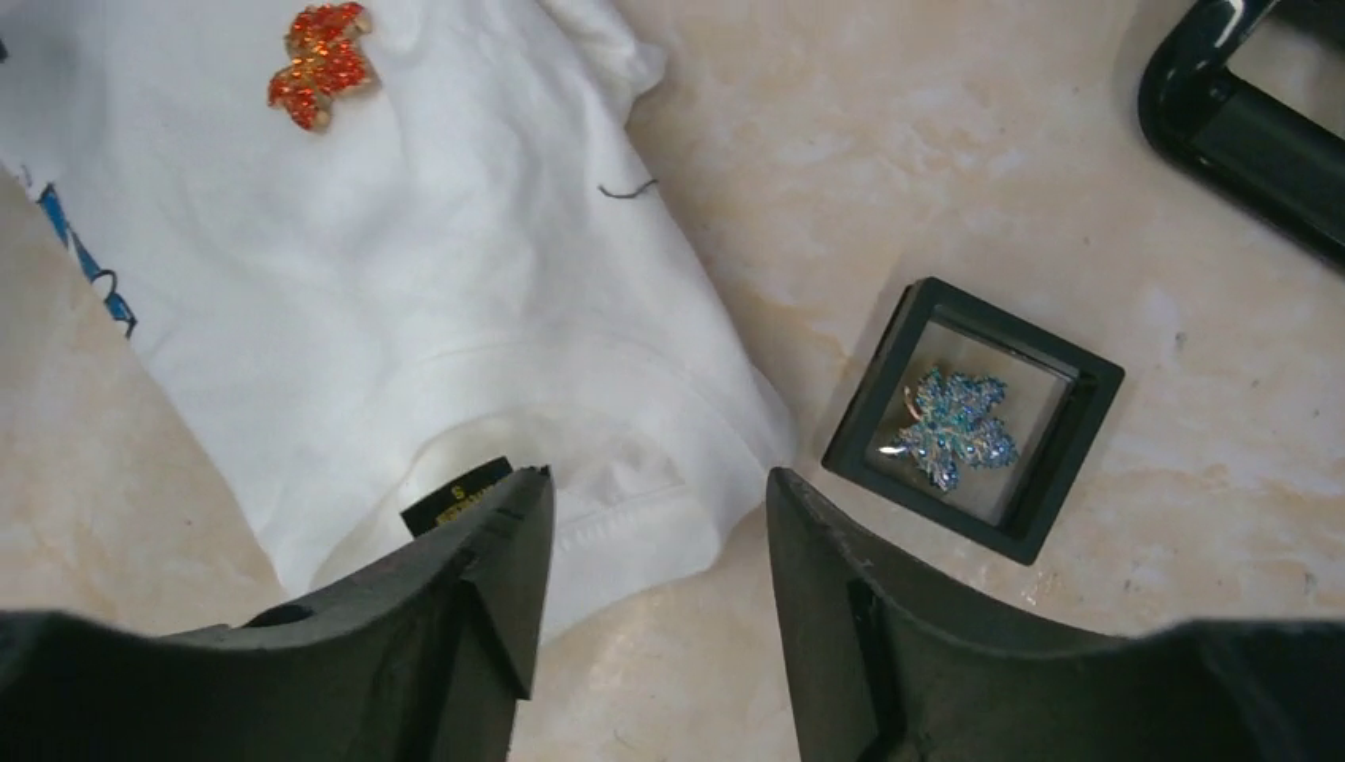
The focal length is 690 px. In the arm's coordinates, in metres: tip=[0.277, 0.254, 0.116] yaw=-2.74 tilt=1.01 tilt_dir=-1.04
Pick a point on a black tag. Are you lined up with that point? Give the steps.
Black tag: at (422, 511)
Going straight down, the gripper lands at: (707, 478)
Error right in the picture ≈ -0.093 m
Error up in the picture ≈ -0.012 m
Picture right, in the arm's axes = (cos(yaw), sin(yaw)) = (cos(-2.74), sin(-2.74)) = (-0.920, -0.391)
Picture up, in the arm's axes = (-sin(yaw), cos(yaw)) = (0.391, -0.920)
Move = error right · picture right + error up · picture up = -0.093 · (-0.920, -0.391) + (-0.012) · (0.391, -0.920) = (0.081, 0.047) m
Target = tip + move = (0.277, 0.254) + (0.081, 0.047) = (0.358, 0.301) m
Length of the move = √(0.081² + 0.047²) = 0.094 m
Lined up (within 0.02 m)? 0.094 ≥ 0.02, so no
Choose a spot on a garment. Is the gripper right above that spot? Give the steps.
Garment: at (417, 313)
Going straight down, the gripper lands at: (707, 478)
Error right in the picture ≈ -0.093 m
Error up in the picture ≈ 0.054 m
Picture right, in the arm's axes = (cos(yaw), sin(yaw)) = (cos(-2.74), sin(-2.74)) = (-0.920, -0.391)
Picture up, in the arm's axes = (-sin(yaw), cos(yaw)) = (0.391, -0.920)
Move = error right · picture right + error up · picture up = -0.093 · (-0.920, -0.391) + 0.054 · (0.391, -0.920) = (0.107, -0.013) m
Target = tip + move = (0.277, 0.254) + (0.107, -0.013) = (0.384, 0.241) m
Length of the move = √(0.107² + (-0.013)²) = 0.108 m
Lined up (within 0.02 m)? 0.108 ≥ 0.02, so no
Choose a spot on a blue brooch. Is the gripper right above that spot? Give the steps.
Blue brooch: at (955, 432)
Going straight down, the gripper lands at: (707, 478)
Error right in the picture ≈ 0.081 m
Error up in the picture ≈ 0.015 m
Picture right, in the arm's axes = (cos(yaw), sin(yaw)) = (cos(-2.74), sin(-2.74)) = (-0.920, -0.391)
Picture up, in the arm's axes = (-sin(yaw), cos(yaw)) = (0.391, -0.920)
Move = error right · picture right + error up · picture up = 0.081 · (-0.920, -0.391) + 0.015 · (0.391, -0.920) = (-0.069, -0.045) m
Target = tip + move = (0.277, 0.254) + (-0.069, -0.045) = (0.208, 0.209) m
Length of the move = √((-0.069)² + (-0.045)²) = 0.082 m
Lined up (within 0.02 m)? 0.082 ≥ 0.02, so no
